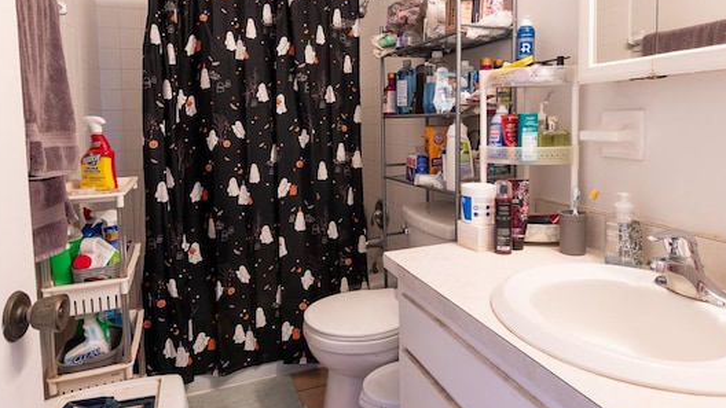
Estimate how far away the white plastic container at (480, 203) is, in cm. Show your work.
Edge pixels: (478, 182), (478, 224)
Real size ≈ 11.2 cm
Size in pixels = 224 - 182 = 42 px
Focal length ≈ 420 px
Distance = focal length * real size / size in pixels = 420 * 11.2 / 42 = 112.0 cm
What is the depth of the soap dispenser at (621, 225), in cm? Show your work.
Edge pixels: (624, 192), (623, 265)
Real size ≈ 16.3 cm
Size in pixels = sqrt((624 - 623)^2 + (265 - 192)^2) = 73 px
Distance = focal length * real size / size in pixels = 420 * 16.3 / 73 = 93.8 cm
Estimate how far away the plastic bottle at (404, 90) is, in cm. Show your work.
Edge pixels: (405, 61), (405, 113)
Real size ≈ 20.5 cm
Size in pixels = 113 - 61 = 52 px
Distance = focal length * real size / size in pixels = 420 * 20.5 / 52 = 165.6 cm
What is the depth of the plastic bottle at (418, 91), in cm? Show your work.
Edge pixels: (420, 64), (417, 113)
Real size ≈ 19.1 cm
Size in pixels = sqrt((420 - 417)^2 + (113 - 64)^2) = 49 px
Distance = focal length * real size / size in pixels = 420 * 19.1 / 49 = 163.7 cm
